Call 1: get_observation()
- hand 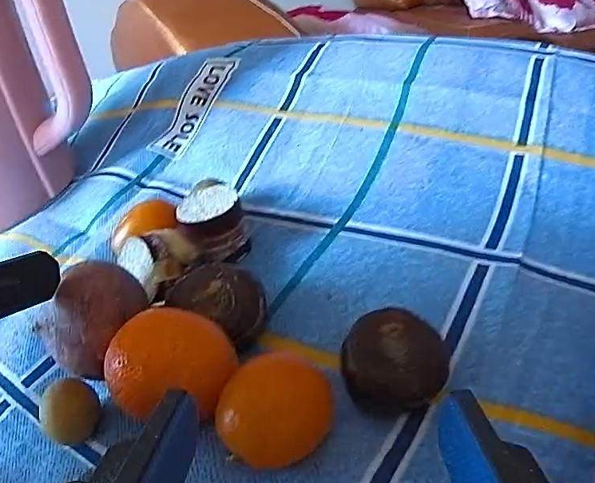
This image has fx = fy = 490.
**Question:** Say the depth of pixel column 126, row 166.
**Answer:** Around 338 mm

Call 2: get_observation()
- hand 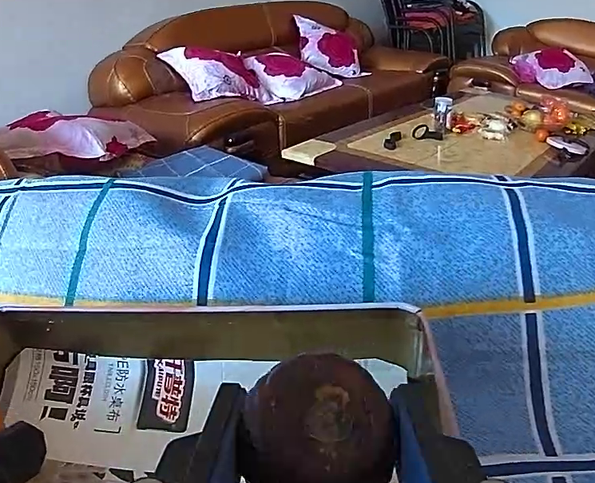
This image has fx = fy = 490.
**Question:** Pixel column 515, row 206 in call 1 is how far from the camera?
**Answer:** Around 235 mm

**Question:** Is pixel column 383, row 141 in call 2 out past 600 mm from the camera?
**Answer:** Yes

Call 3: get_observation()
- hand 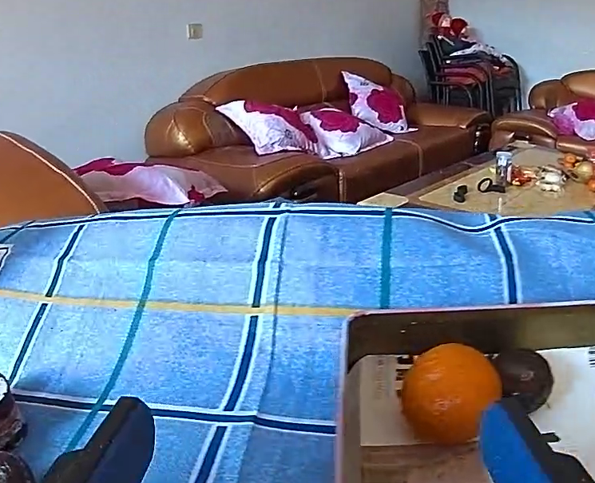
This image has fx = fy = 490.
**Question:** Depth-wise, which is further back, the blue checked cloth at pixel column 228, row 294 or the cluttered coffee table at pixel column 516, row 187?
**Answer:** The cluttered coffee table

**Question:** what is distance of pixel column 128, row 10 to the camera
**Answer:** Around 2227 mm

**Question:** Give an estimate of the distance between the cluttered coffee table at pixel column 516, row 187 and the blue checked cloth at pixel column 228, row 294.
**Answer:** Around 1529 mm

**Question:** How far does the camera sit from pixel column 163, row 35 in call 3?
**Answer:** Around 2407 mm

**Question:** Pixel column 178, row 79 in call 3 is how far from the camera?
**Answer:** Around 2538 mm

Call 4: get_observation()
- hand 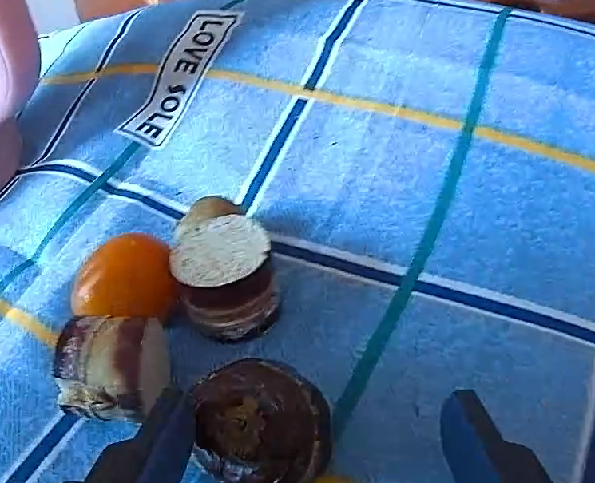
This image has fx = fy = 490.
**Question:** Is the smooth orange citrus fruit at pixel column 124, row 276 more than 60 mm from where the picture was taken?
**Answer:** Yes

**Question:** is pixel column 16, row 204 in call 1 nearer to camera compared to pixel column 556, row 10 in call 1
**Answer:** Yes

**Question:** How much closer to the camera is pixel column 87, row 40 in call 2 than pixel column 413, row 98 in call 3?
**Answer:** 1276 mm

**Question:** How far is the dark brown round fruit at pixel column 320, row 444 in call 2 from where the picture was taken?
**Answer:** Around 94 mm

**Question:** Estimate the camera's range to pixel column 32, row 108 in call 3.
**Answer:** Around 2001 mm

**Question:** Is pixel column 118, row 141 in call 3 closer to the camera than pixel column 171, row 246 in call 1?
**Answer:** No

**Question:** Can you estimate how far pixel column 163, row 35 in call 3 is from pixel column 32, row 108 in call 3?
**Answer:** Around 812 mm

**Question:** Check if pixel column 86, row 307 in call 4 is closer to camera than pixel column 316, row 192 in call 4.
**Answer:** Yes

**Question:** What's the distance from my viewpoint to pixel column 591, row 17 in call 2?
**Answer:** Around 2976 mm

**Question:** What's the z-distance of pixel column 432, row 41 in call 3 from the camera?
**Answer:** Around 3638 mm

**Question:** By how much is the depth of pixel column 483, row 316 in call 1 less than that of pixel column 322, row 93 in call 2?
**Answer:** 2205 mm

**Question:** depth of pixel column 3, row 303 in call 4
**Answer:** Around 180 mm

